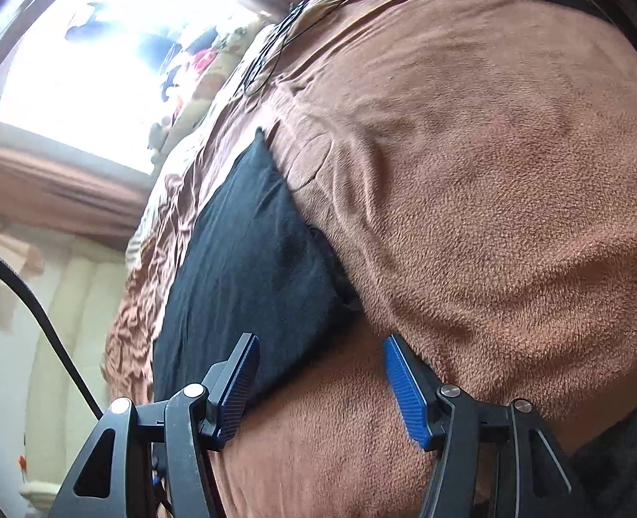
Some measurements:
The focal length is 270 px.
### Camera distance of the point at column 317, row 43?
~38.6 centimetres

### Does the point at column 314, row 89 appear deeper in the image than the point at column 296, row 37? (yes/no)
No

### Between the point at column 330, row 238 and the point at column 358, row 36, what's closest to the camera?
The point at column 330, row 238

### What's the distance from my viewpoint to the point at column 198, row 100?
~126.5 centimetres

